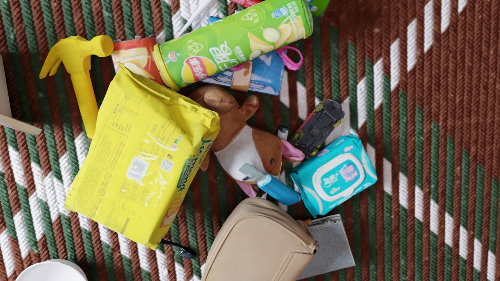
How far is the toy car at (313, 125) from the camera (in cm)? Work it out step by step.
Edges: (338, 103), (300, 150)
True size across the view: about 10.1 cm
Apparent size = sqrt((338 - 300)^2 + (150 - 103)^2) = 60 px
Focal length: about 400 px
Distance = focal length * true size / apparent size = 400 * 10.1 / 60 = 67.3 cm
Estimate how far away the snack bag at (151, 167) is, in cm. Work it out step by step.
Edges: (172, 90), (104, 226)
True size across the view: about 21.1 cm
Apparent size = sqrt((172 - 104)^2 + (226 - 90)^2) = 152 px
Distance = focal length * true size / apparent size = 400 * 21.1 / 152 = 55.5 cm
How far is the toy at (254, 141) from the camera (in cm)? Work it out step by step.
Edges: (201, 86), (275, 176)
True size across the view: about 17.8 cm
Apparent size = sqrt((275 - 201)^2 + (176 - 86)^2) = 117 px
Distance = focal length * true size / apparent size = 400 * 17.8 / 117 = 60.9 cm
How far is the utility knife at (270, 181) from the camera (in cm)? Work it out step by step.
Edges: (241, 167), (297, 202)
True size across the view: about 10.1 cm
Apparent size = sqrt((297 - 241)^2 + (202 - 167)^2) = 66 px
Distance = focal length * true size / apparent size = 400 * 10.1 / 66 = 61.2 cm
